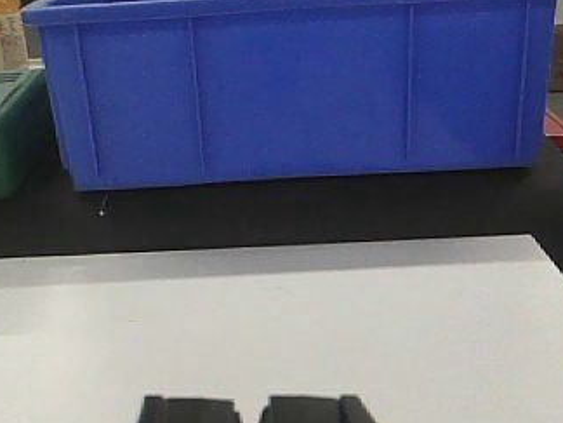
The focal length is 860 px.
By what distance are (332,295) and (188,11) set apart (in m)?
0.273

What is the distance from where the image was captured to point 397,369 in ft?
1.857

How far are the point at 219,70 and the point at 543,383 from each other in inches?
15.38

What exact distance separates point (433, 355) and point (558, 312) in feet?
0.365

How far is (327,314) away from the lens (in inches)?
25.35

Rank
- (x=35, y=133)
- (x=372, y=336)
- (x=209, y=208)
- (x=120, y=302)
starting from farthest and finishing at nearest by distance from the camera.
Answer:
(x=35, y=133)
(x=209, y=208)
(x=120, y=302)
(x=372, y=336)

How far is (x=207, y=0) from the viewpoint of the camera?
0.733 metres

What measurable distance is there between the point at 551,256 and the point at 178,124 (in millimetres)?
356

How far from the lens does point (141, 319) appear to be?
65.1cm

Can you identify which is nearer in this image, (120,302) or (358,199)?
(120,302)

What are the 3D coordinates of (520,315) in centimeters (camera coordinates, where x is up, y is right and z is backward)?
(-7.6, 17.2, -62.8)

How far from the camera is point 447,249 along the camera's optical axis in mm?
743

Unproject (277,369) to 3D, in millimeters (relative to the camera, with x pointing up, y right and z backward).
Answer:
(-106, -3, -574)

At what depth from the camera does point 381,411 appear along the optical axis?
52.1 cm

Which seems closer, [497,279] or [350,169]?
[497,279]

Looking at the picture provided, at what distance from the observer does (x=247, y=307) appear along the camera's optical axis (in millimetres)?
662

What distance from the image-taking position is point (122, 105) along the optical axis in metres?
0.775

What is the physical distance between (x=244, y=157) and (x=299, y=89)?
8.1 cm

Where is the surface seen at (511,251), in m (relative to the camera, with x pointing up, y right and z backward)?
(-0.034, 0.194, -0.733)

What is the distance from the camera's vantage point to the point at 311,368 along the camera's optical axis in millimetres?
574

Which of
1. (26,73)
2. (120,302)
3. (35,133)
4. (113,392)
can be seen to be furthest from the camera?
(26,73)

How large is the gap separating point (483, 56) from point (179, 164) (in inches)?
11.37
